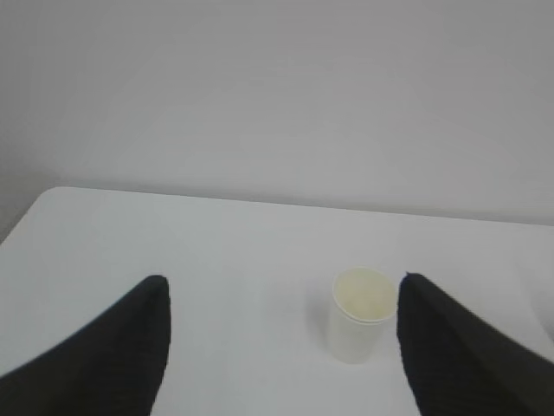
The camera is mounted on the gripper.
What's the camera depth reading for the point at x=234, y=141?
The camera is 61.5 cm from the point at x=234, y=141.
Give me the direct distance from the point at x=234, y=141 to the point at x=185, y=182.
The distance is about 11.0 cm.
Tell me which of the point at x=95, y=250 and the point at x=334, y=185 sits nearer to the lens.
The point at x=95, y=250 is closer to the camera.
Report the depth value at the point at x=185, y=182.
Its depth is about 66.4 cm.
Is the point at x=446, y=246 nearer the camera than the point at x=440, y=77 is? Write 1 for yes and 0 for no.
0
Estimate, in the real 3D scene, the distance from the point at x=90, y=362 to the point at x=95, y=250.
Best guess: 52.6 cm.
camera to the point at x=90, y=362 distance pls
Depth: 7.5 cm.
